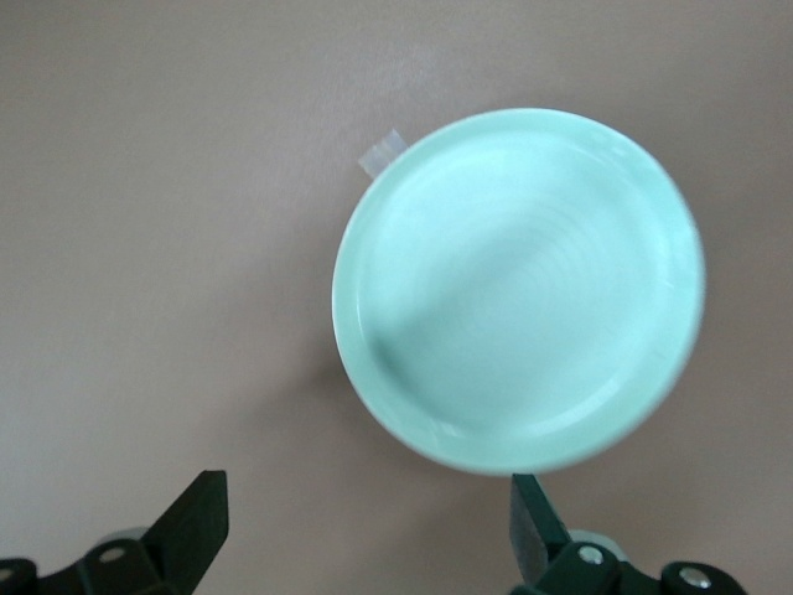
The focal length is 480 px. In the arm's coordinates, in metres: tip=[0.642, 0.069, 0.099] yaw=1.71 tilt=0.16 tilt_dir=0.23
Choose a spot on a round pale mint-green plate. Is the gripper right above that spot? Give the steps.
Round pale mint-green plate: at (518, 278)
Going straight down, the gripper lands at: (377, 383)
Gap right in the picture ≈ 0.073 m
Gap up in the picture ≈ 0.051 m
Picture right, in the arm's axes = (cos(yaw), sin(yaw)) = (cos(1.71), sin(1.71)) = (-0.139, 0.990)
Picture up, in the arm's axes = (-sin(yaw), cos(yaw)) = (-0.990, -0.139)
Move = gap right × picture right + gap up × picture up = 0.073 × (-0.139, 0.990) + 0.051 × (-0.990, -0.139) = (-0.061, 0.065) m
New position = tip + move = (0.642, 0.069) + (-0.061, 0.065) = (0.581, 0.134) m
Length of the move = √((-0.061)² + 0.065²) = 0.089 m
Lined up (within 0.02 m)? 0.089 ≥ 0.02, so no
